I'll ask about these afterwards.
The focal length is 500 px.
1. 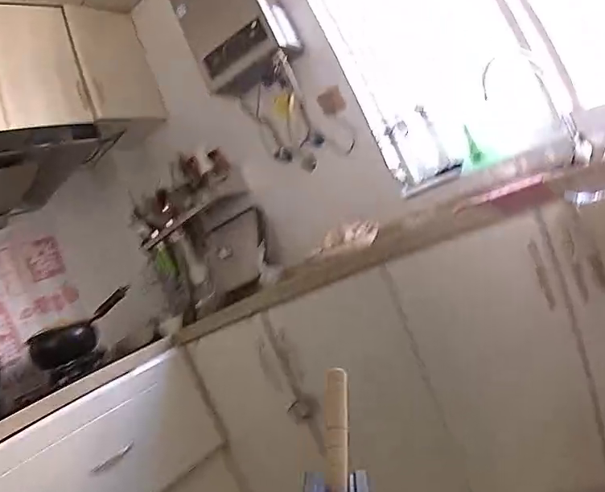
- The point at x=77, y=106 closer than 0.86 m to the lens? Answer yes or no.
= No
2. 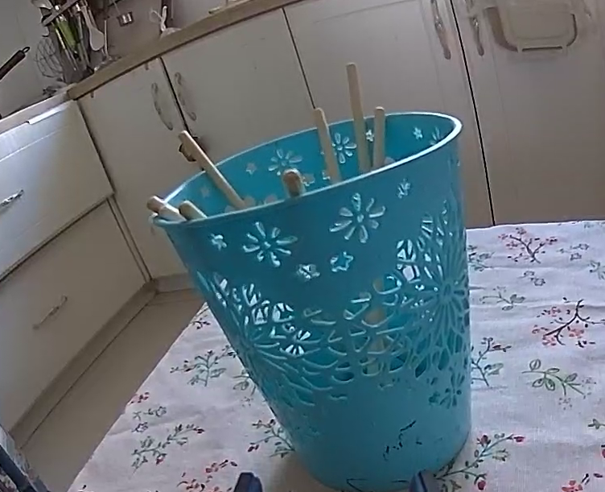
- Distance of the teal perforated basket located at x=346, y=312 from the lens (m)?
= 0.17
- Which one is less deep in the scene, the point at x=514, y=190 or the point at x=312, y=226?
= point at x=312, y=226
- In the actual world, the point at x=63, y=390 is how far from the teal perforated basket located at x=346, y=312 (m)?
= 1.36
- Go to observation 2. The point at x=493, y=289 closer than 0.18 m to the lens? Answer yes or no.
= No
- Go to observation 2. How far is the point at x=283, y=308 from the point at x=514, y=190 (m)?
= 1.04
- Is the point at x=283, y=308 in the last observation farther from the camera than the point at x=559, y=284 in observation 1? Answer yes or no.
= No
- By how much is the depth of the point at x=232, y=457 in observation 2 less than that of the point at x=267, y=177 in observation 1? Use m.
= 1.59
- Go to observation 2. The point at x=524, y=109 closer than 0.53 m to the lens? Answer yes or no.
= No
